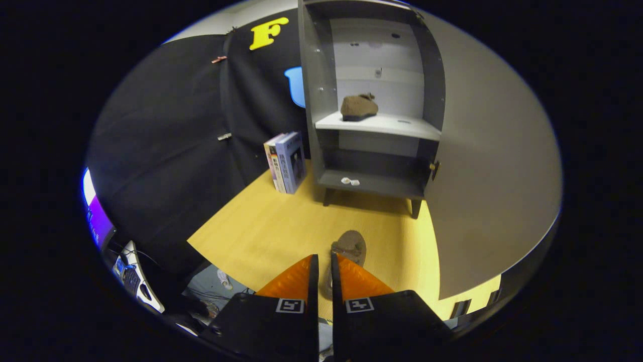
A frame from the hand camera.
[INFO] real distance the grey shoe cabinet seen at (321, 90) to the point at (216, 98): 739 mm.
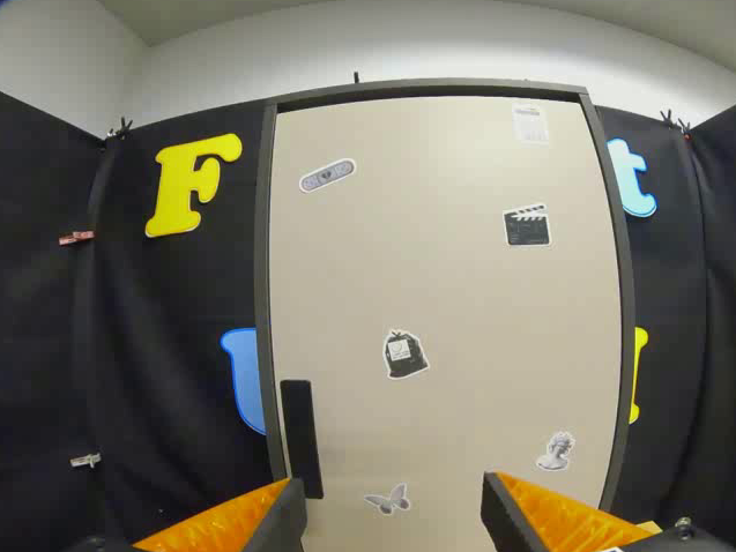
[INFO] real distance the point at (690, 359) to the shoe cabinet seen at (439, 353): 827 mm.
